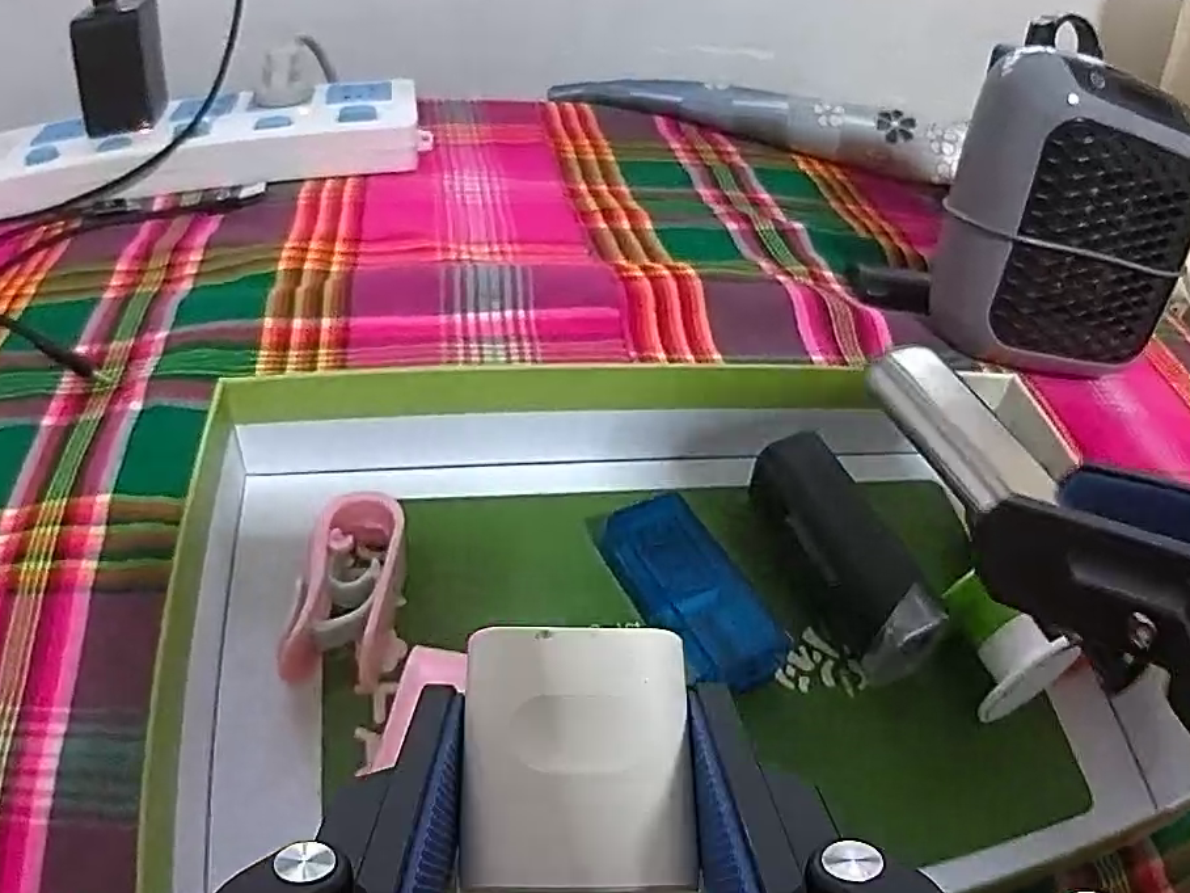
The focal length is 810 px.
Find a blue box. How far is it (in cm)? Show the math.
Pixel: (683, 586)
Edges: (624, 507), (764, 685)
Apparent span = sqrt((764 - 624)**2 + (685 - 507)**2) = 226 px
True span ~ 5.5 cm
Distance from the camera = focal length * true span / apparent span = 810 * 5.5 / 226 = 19.7 cm
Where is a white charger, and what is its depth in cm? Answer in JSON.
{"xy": [573, 763], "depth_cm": 10.5}
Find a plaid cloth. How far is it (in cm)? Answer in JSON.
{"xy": [438, 262], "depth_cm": 29.5}
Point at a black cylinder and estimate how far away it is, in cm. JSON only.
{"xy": [839, 554], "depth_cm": 18.5}
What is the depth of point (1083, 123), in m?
0.22
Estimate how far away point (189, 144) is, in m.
0.32
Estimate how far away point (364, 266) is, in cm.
29.5
